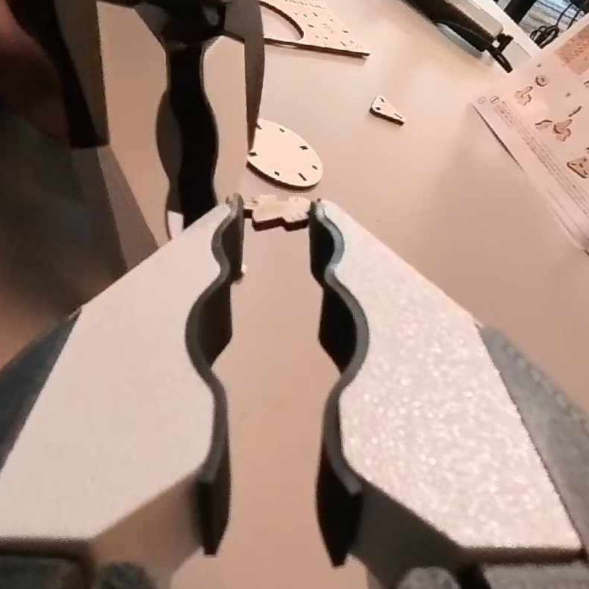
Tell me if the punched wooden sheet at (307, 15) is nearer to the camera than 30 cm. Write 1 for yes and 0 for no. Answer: 0
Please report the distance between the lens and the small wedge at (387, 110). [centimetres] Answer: The camera is 42.1 cm from the small wedge at (387, 110).
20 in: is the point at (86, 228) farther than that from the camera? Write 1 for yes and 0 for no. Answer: 0
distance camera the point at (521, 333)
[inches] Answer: Roughly 12.7 in from the viewpoint.
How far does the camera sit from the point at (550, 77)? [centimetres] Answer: 49.2 cm or so.
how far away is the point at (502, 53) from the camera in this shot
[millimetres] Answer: Maybe 696 mm.
